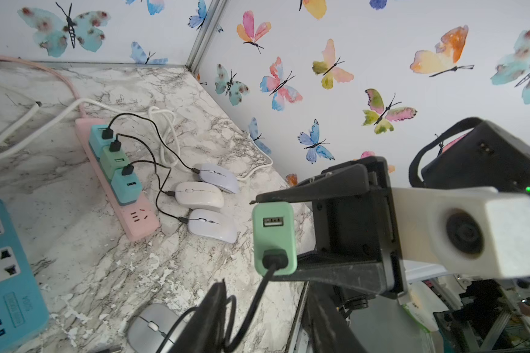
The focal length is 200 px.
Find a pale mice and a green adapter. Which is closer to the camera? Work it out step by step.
Pale mice: pixel (199, 194), depth ≈ 43.8 cm
Green adapter: pixel (272, 237), depth ≈ 11.5 cm
Depths: 11.5 < 43.8
Answer: green adapter
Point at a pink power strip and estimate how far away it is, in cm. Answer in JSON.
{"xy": [137, 220], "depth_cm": 33.4}
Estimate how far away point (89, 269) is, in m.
0.286
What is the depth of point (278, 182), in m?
0.701
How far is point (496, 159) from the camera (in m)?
0.144
